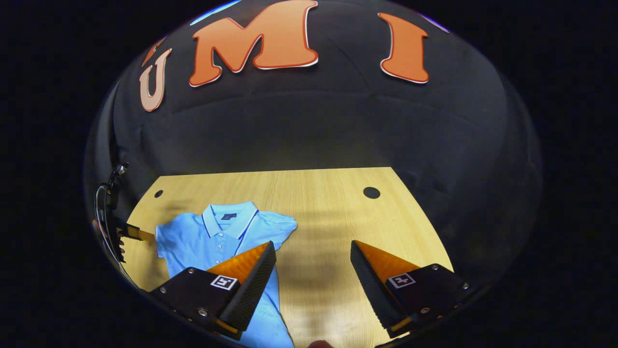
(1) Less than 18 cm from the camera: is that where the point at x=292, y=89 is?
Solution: no
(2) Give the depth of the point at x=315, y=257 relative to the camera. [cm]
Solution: about 27.1 cm
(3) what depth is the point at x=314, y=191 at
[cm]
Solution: about 43.6 cm
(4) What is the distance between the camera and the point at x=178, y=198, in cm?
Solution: about 40.8 cm
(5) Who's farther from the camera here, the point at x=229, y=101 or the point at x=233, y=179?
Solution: the point at x=233, y=179
